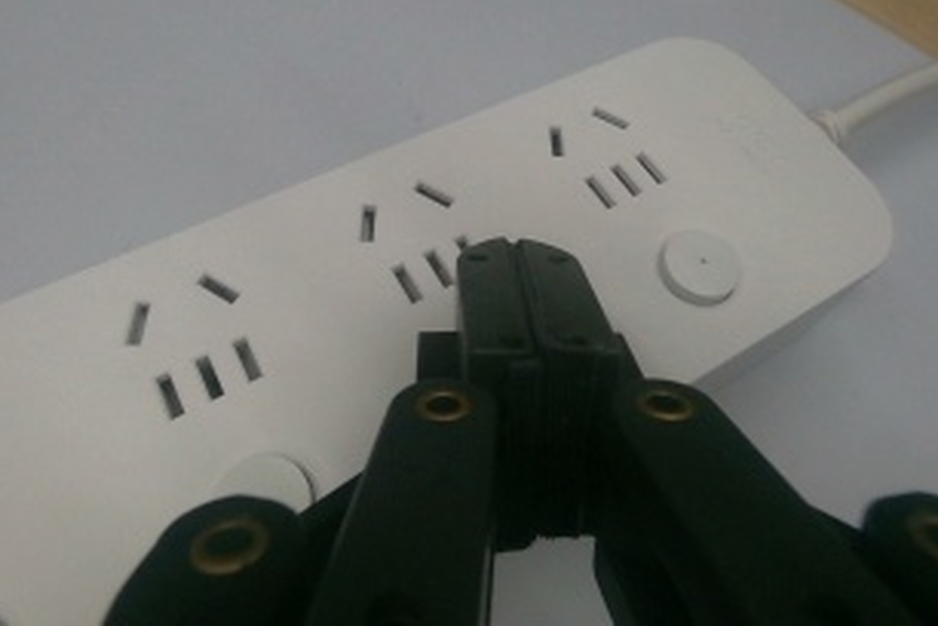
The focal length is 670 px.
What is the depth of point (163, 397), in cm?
10.1
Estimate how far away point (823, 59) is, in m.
0.190
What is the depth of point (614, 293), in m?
0.115
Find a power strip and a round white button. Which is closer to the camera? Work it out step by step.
Power strip: at (7, 449), depth ≈ 9.6 cm
Round white button: at (697, 256), depth ≈ 11.8 cm
Depths: 9.6 < 11.8
Closer: power strip
